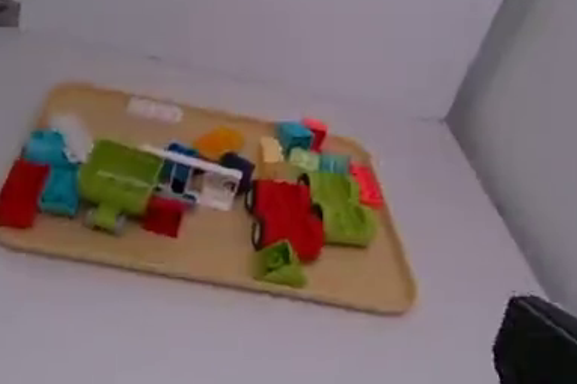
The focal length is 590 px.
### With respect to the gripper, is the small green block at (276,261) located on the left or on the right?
right

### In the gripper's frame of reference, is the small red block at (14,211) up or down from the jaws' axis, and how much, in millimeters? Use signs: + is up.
-209

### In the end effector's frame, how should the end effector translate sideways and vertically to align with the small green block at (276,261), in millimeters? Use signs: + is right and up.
[49, -258]

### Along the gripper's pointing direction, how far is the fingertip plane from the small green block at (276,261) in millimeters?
330

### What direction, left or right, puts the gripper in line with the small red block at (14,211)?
left

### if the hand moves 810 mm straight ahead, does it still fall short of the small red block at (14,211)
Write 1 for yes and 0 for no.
0

